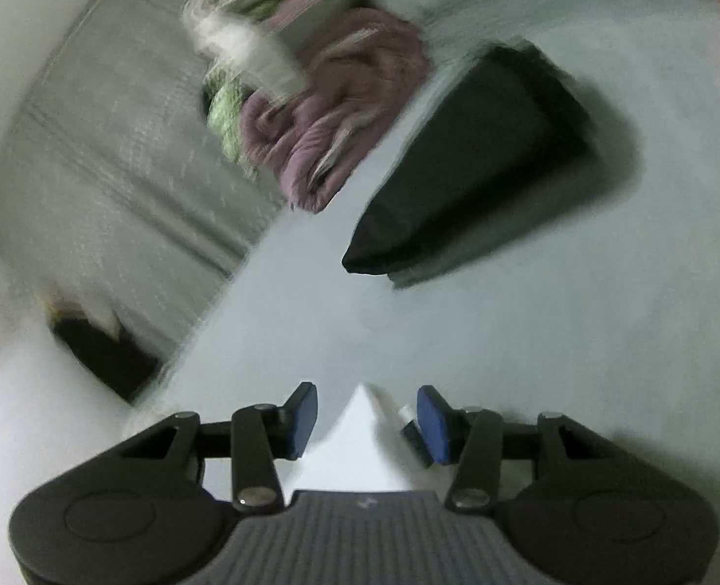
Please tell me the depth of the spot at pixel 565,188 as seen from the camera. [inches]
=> approximately 7.3in
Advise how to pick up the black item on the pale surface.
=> pinch it gently by its folded edge
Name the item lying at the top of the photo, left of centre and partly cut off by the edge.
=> a bundle of crumpled cloth
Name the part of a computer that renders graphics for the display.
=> the GPU (graphics processing unit)
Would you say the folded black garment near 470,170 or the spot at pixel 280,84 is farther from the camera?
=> the spot at pixel 280,84
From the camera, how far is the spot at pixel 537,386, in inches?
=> approximately 6.1in
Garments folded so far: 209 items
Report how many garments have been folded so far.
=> 209 items
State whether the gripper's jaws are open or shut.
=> open
